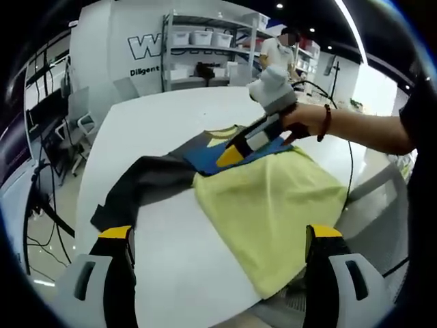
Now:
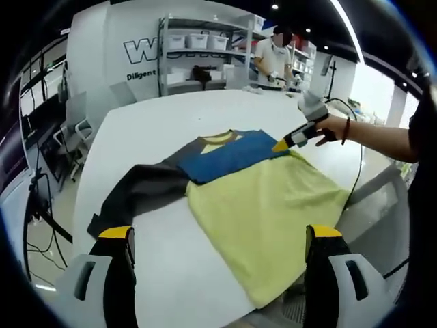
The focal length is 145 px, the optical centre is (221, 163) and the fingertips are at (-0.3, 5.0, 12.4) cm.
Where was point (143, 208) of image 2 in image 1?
[149, 199]
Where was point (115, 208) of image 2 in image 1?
[121, 197]
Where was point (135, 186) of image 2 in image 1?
[142, 177]
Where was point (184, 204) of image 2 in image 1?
[191, 195]
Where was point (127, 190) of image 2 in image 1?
[134, 180]
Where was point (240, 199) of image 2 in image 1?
[246, 192]
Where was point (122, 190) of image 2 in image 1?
[128, 181]
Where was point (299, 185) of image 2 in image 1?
[302, 180]
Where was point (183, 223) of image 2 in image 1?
[190, 214]
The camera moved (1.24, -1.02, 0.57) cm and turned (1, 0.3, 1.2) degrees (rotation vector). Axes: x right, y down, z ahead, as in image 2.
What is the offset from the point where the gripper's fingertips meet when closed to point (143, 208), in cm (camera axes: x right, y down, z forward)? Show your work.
Match in image 1: (149, 199)
Lens distortion: too large to triangulate
Estimated depth ≈ 24.6 cm
Right of the camera ≈ -15.6 cm
Down from the camera ≈ 8.8 cm
Offset = (right, down, depth) - fingertips = (-15.6, 8.8, 24.6) - (-0.3, 5.0, 12.4) = (-15.3, 3.8, 12.2) cm
Is that point where the fingertips would close? no
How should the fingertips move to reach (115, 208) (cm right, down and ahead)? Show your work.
Match in image 1: (121, 197)
Lens distortion: too large to triangulate
Estimated depth ≈ 21.8 cm
Right of the camera ≈ -21.0 cm
Down from the camera ≈ 8.7 cm
Offset = (right, down, depth) - fingertips = (-21.0, 8.7, 21.8) - (-0.3, 5.0, 12.4) = (-20.7, 3.7, 9.4) cm
Is that point where the fingertips would close? no
